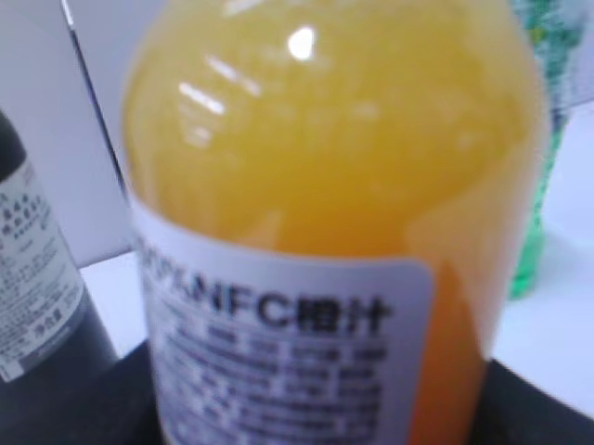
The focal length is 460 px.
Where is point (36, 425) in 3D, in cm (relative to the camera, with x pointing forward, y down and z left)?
(6.5, 3.1, 3.7)

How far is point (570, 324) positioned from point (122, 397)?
0.223 m

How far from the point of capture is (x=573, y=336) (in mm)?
219

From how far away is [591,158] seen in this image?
1.191ft

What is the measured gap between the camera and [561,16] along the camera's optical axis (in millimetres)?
169

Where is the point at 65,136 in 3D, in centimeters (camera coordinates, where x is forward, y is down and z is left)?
(29.1, -4.5, 14.6)

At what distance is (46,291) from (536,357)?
20.6 cm

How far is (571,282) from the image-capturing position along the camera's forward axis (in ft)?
0.821

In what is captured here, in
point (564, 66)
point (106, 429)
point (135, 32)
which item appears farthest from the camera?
point (135, 32)

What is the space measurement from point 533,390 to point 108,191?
298 mm

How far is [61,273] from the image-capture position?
0.521 feet

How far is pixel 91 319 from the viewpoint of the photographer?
0.577 ft

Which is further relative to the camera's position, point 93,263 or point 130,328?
point 93,263

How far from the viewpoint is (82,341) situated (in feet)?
0.550

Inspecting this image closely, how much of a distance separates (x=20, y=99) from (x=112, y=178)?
0.072 meters

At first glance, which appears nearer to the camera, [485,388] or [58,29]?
[485,388]

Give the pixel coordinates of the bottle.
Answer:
(326, 168)

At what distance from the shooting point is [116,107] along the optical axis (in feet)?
0.961
